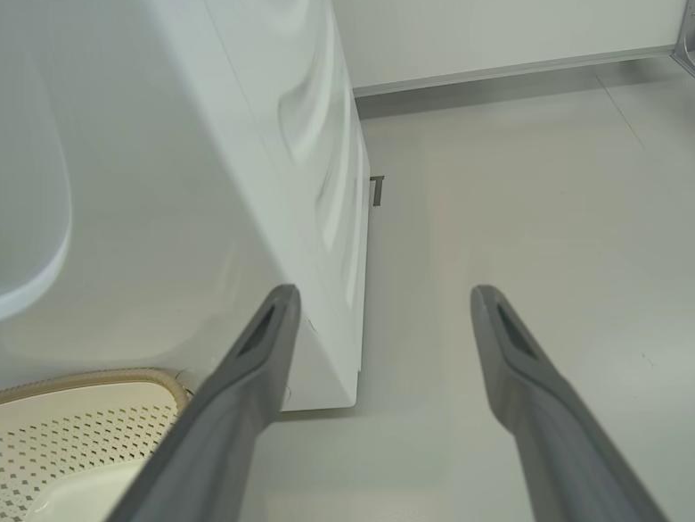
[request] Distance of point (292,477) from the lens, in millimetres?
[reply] 392 mm
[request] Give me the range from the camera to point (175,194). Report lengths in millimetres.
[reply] 216 mm
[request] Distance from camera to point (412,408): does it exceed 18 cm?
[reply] Yes
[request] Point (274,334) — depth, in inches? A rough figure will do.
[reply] 3 in
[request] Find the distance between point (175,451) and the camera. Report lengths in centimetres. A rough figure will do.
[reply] 6 cm
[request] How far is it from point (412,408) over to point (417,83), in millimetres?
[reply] 541 mm
